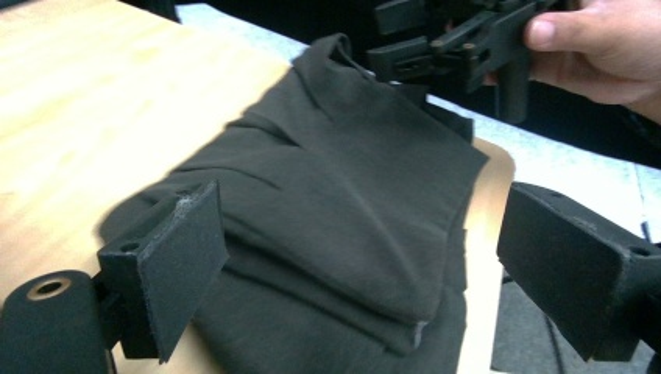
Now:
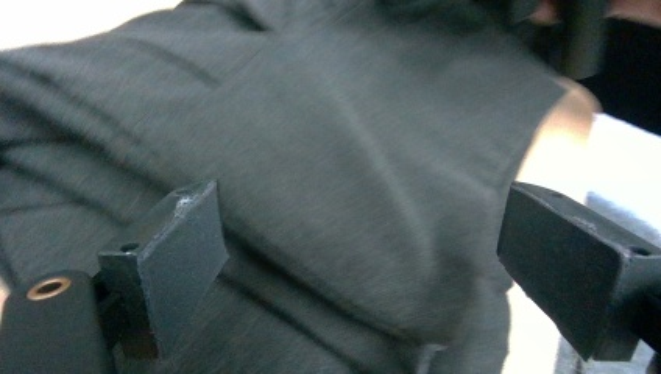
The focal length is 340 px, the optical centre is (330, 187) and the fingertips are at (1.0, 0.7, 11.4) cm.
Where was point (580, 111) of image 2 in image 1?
[502, 167]
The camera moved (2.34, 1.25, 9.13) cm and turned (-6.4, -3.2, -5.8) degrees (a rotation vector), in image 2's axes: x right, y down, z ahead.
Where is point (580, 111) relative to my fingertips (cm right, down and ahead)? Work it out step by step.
In image 1: (502, 167)
Lens distortion: small
With the camera's turn undone = (502, 167) rotated by (6.4, 3.2, 5.8) degrees = (532, 147)
Shift in x = 532 - 580 = -48 px
Pixels from centre = 532 - 330 = 202 px
Depth = (focal length * move right - pixels from centre * move ahead) / shift = (340 * 2.34 - 202 * 9.13) / (-48) = (795.6 - 1844.26) / (-48) = -1048.66 / (-48) = 21.8 cm
Right of the camera ≈ 16.3 cm
Down from the camera ≈ -4.9 cm
Offset = (right, down, depth) - fingertips = (16.3, -4.9, 21.8) - (1.0, 0.7, 11.4) = (15.3, -5.6, 10.4) cm
Would closing now pinch that exact spot? no
